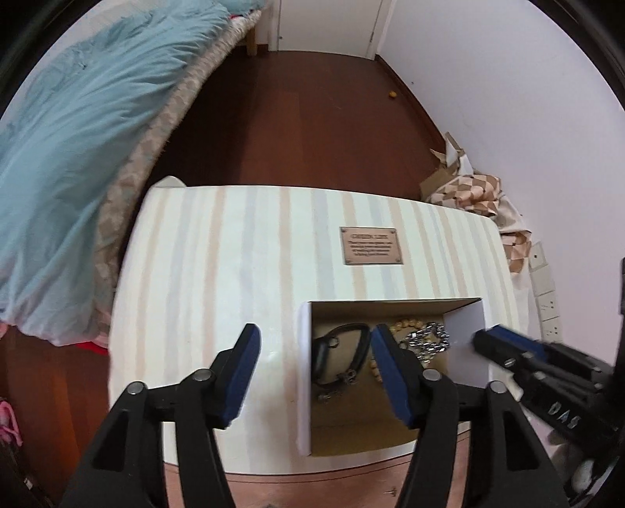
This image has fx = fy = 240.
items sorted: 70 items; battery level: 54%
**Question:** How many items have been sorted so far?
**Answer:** 70 items

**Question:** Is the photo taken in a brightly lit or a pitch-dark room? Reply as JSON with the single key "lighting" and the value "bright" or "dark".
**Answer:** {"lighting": "bright"}

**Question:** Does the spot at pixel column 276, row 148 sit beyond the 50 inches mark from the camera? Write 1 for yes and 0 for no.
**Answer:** 0

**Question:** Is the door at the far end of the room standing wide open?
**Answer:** No, it's closed.

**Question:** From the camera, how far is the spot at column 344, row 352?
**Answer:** 9 inches.

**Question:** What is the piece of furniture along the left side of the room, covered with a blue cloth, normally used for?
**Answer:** It is normally used for sleeping or resting on.

